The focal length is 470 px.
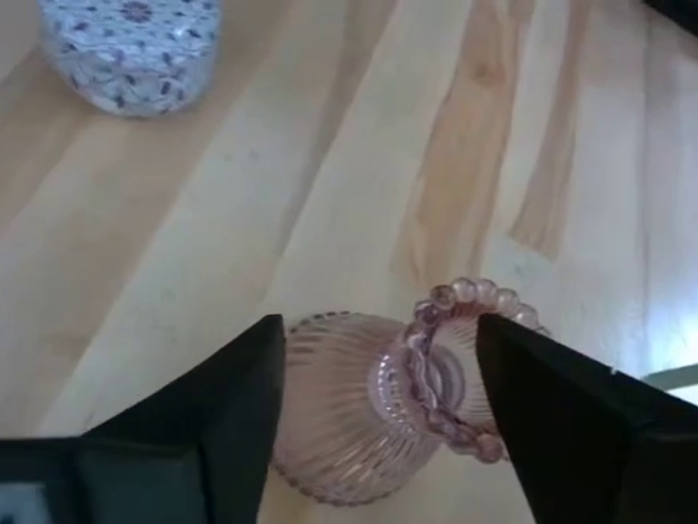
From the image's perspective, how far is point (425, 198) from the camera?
226 mm

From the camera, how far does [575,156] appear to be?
27.4 cm

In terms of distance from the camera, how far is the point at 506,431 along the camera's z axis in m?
0.09

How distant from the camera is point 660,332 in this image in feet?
0.81

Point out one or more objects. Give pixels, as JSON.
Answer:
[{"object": "ribbed pink glass holder", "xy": [349, 424]}]

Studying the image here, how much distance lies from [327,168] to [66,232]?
0.350ft

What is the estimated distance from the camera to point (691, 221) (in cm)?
28.9

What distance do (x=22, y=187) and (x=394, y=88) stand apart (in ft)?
0.56

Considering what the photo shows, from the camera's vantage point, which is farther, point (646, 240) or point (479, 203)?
point (646, 240)

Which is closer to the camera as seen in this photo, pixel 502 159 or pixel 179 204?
pixel 179 204

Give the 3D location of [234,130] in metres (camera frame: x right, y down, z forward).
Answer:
(-0.049, -0.057, 0.205)

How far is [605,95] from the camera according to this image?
305 millimetres

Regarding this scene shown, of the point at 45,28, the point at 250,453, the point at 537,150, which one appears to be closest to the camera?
the point at 250,453

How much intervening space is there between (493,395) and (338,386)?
0.06m

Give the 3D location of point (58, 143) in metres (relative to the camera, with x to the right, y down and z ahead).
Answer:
(-0.109, -0.045, 0.177)

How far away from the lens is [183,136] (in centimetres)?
19.6

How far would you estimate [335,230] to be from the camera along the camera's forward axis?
0.20 m

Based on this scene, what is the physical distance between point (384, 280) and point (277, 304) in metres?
0.05
